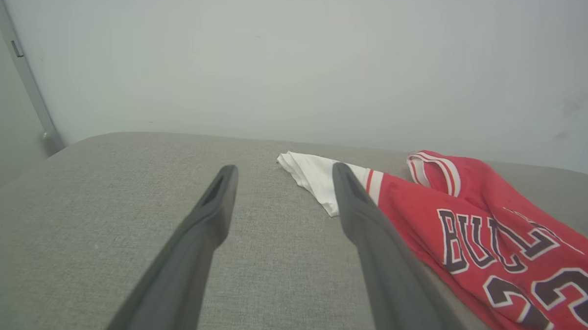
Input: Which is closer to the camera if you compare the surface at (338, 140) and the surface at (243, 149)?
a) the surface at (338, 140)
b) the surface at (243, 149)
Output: b
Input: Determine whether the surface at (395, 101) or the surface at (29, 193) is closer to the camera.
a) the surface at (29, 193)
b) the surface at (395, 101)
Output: a
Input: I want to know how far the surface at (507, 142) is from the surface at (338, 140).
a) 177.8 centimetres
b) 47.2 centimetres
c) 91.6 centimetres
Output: b
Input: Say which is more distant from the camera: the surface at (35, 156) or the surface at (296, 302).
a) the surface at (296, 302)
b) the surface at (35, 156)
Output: b
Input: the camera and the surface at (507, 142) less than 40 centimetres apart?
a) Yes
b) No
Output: b
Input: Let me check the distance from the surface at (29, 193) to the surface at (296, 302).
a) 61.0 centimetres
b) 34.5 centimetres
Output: b
